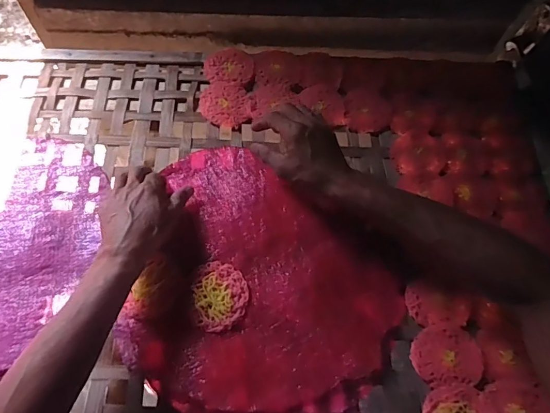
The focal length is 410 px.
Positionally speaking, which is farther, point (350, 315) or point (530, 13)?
point (530, 13)

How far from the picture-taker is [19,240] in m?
0.51

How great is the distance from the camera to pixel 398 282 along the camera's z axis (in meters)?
0.52

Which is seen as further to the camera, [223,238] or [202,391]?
[223,238]

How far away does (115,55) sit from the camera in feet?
2.14

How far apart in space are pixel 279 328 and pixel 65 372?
0.740 ft

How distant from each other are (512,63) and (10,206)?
31.02 inches

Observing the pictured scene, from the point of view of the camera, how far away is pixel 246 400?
1.461 ft

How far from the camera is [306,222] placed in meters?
0.53

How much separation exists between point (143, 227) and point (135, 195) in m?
0.04

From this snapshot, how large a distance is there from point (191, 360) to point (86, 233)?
220 millimetres

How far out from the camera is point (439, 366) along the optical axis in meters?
0.48

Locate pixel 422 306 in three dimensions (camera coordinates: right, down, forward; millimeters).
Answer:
(180, 123, 502)

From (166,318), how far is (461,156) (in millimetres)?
468

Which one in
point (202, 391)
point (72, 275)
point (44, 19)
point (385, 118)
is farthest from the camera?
point (44, 19)

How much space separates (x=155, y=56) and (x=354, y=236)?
424mm

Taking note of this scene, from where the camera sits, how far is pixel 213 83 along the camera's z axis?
632mm

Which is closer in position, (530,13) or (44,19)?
(530,13)

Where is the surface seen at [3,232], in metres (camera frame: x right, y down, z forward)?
(-0.347, 0.033, 0.516)

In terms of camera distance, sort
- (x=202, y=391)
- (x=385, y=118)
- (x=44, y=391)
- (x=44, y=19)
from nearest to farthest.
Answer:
(x=44, y=391), (x=202, y=391), (x=385, y=118), (x=44, y=19)

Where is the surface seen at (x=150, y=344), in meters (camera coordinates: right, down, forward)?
(-0.144, 0.159, 0.469)

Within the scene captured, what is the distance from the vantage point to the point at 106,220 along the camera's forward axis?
0.46 meters

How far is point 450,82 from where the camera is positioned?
64.7cm
